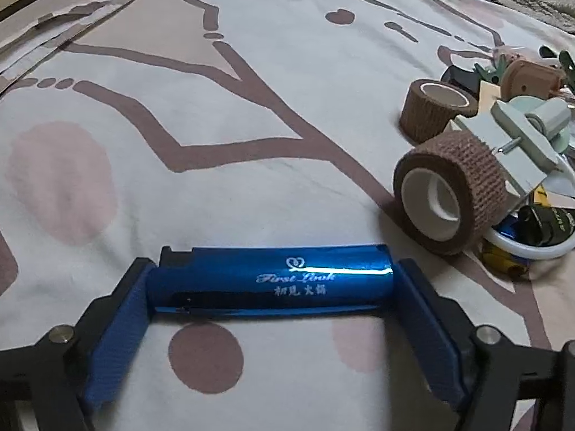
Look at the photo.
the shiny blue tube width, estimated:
0.021 m
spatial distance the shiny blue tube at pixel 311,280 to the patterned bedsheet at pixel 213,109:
0.096 m
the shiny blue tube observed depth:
0.103 m
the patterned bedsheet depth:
0.163 m
